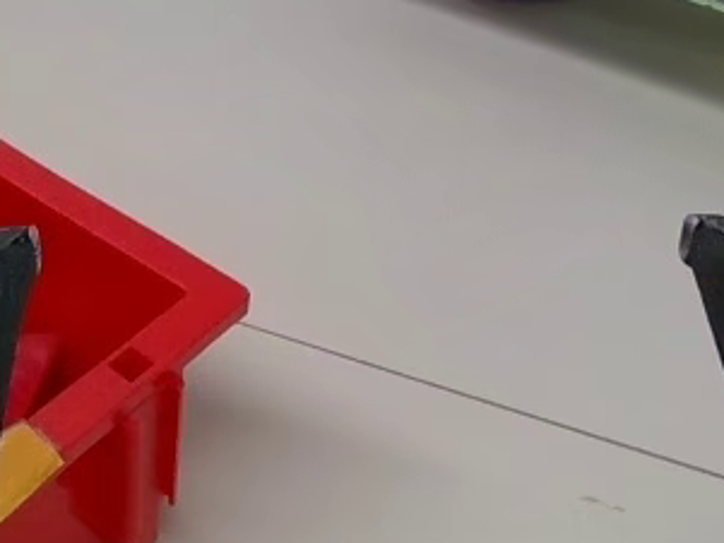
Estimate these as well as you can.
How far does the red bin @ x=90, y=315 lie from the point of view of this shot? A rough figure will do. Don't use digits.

Twenty-four centimetres.

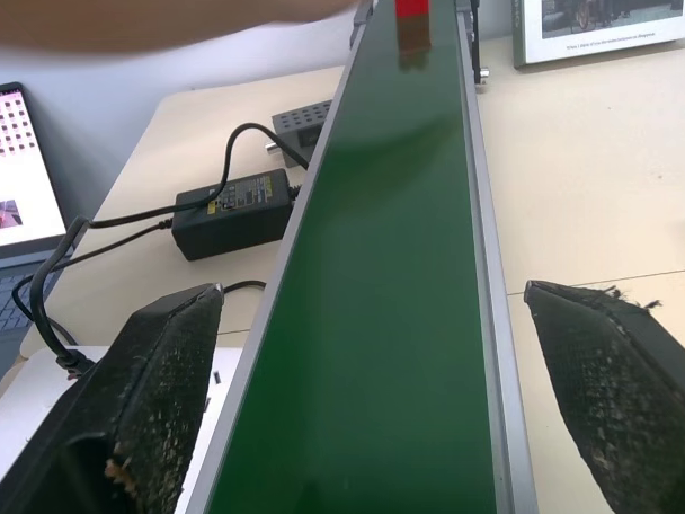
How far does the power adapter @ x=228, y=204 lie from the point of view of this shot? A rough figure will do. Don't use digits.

Thirty-five centimetres.

